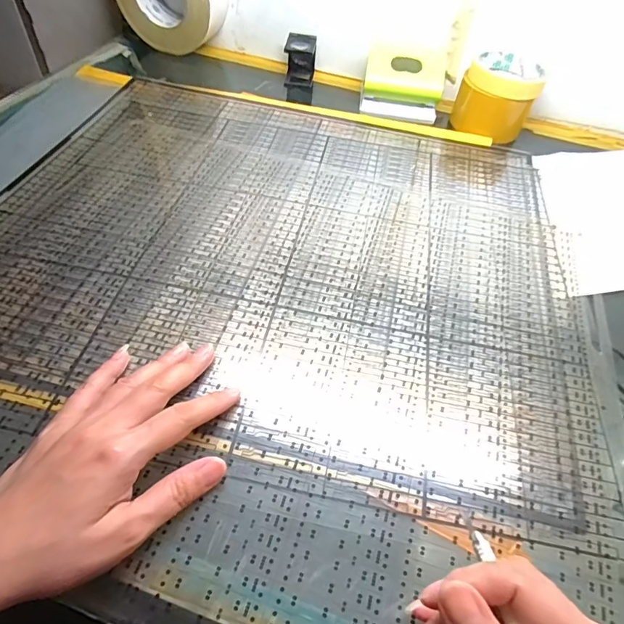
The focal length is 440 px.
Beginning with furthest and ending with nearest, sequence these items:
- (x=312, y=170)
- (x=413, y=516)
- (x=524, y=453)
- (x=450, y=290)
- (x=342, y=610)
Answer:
(x=312, y=170) > (x=450, y=290) > (x=524, y=453) > (x=413, y=516) > (x=342, y=610)

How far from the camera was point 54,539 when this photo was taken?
20.6 centimetres

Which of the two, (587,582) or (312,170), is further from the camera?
(312,170)

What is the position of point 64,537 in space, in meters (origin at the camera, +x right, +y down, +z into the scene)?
(-0.117, 0.107, 0.207)

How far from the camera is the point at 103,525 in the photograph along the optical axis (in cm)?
21.6

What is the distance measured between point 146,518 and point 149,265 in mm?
207

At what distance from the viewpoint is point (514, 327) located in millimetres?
355

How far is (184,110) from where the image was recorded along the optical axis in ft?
1.776

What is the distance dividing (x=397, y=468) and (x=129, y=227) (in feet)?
0.990

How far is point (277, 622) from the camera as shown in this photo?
0.732 ft

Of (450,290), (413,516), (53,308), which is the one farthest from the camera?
(450,290)

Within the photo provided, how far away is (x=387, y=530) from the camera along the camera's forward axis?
0.830ft

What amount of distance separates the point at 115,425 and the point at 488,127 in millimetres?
538

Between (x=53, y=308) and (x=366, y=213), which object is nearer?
(x=53, y=308)

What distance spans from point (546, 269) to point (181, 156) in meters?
0.386

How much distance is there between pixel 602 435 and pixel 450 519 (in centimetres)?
12.9

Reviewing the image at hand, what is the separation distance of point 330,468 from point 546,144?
53.1 centimetres

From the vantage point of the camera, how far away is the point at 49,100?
0.527 meters

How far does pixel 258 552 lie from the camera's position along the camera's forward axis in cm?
24.1

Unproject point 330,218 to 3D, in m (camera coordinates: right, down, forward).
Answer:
(0.018, -0.091, 0.426)

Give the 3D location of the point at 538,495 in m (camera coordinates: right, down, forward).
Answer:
(0.139, 0.113, 0.270)

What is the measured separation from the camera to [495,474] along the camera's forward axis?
0.275m

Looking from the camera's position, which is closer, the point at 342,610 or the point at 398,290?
the point at 342,610
